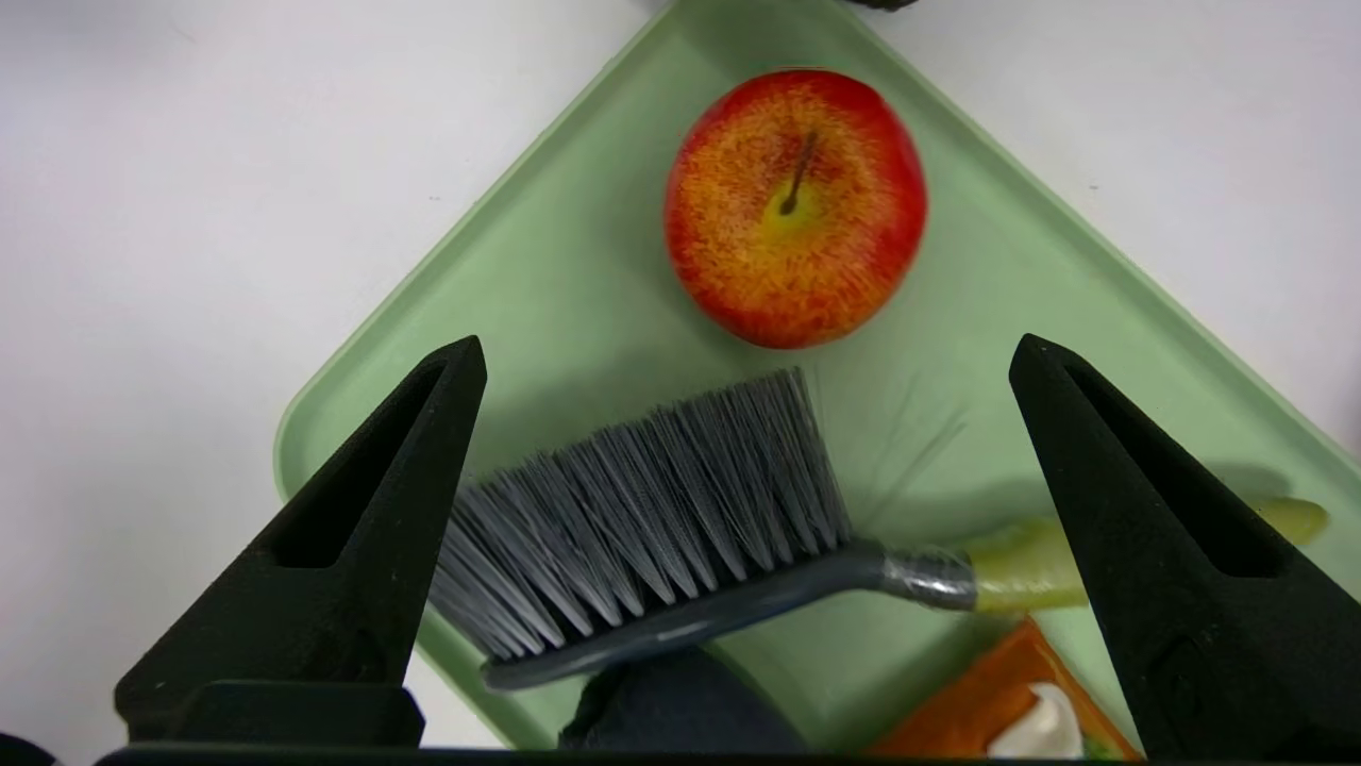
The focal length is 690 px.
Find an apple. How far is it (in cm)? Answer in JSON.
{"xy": [795, 184], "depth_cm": 18.6}
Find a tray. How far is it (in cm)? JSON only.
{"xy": [545, 278], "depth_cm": 25.8}
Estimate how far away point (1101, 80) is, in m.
0.246
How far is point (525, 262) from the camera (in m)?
0.258
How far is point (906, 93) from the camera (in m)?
0.247
